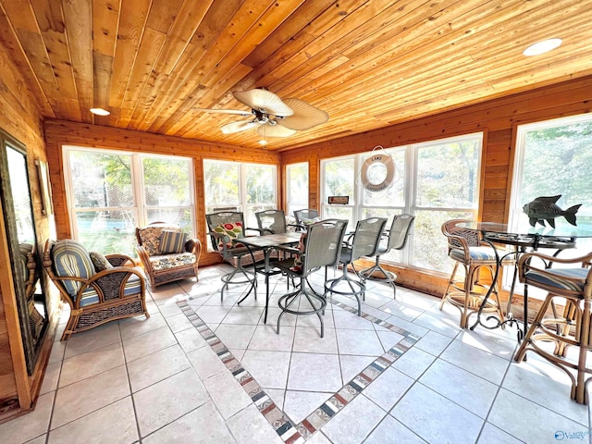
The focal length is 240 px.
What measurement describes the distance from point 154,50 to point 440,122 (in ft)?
10.6

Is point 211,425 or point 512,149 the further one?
point 512,149

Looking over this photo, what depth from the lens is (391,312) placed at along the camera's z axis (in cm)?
276

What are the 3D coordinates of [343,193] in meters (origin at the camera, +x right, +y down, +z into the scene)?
(0.88, -0.52, 4.45)

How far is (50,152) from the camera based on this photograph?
10.5 ft

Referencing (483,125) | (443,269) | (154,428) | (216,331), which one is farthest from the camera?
(443,269)

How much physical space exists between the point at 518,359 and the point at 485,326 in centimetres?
51

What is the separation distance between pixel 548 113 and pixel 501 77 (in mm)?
724

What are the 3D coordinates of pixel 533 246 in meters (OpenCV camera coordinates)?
(1.69, 0.17, 1.71)

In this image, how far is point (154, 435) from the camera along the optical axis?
1.32 metres

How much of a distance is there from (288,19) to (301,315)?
2.59m

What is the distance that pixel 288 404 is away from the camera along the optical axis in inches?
59.8

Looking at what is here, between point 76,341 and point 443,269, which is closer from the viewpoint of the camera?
point 76,341

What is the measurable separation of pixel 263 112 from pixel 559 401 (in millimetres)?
2889

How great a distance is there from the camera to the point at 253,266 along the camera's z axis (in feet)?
9.52

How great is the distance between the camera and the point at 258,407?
1498 millimetres

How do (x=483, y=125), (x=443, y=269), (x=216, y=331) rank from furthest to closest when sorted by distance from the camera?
(x=443, y=269) > (x=483, y=125) > (x=216, y=331)

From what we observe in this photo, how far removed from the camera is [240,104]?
267 centimetres

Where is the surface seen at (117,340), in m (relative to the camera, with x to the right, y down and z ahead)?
(-1.64, 1.10, 2.22)

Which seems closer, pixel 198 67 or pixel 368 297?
pixel 198 67

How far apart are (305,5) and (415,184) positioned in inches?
112

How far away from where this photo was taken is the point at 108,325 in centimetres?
251

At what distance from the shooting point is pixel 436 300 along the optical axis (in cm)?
311
